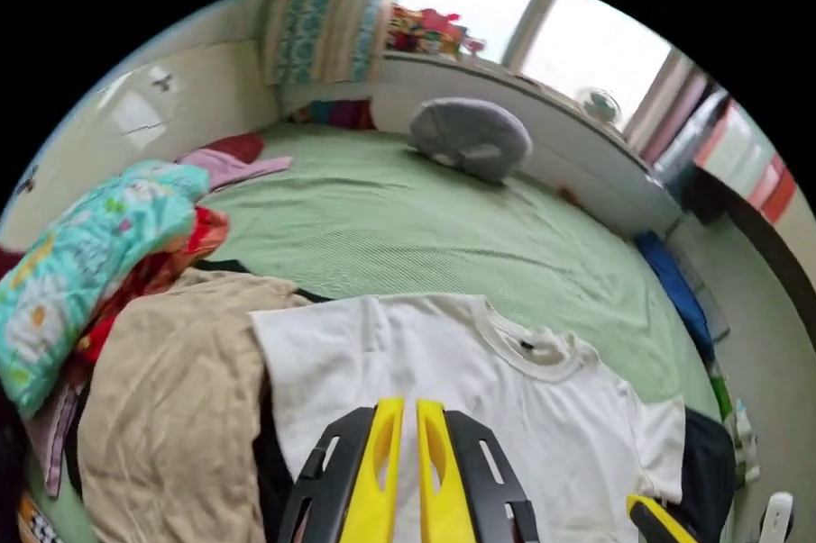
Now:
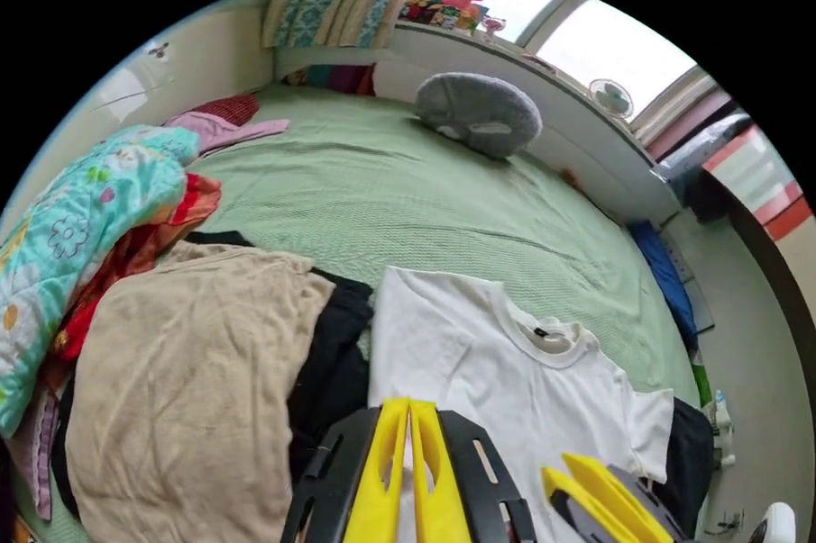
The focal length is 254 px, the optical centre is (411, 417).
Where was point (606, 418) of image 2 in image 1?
[607, 430]
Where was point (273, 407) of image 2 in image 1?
[242, 401]
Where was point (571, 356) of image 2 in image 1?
[566, 368]
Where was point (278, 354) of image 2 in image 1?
[252, 359]
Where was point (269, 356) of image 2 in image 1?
[245, 360]
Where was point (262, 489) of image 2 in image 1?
[226, 473]
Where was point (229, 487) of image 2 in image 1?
[199, 470]
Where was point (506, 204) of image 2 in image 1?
[500, 225]
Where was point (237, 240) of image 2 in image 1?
[235, 268]
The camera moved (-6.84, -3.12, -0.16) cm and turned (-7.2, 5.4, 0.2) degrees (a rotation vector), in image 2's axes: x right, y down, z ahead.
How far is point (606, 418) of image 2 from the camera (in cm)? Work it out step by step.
Same point in image 1: (607, 430)
Lens distortion: too large to triangulate
Estimated depth ≈ 44.4 cm
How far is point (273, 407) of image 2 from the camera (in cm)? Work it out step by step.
Same point in image 1: (242, 401)
Lens distortion: too large to triangulate
Estimated depth ≈ 19.8 cm
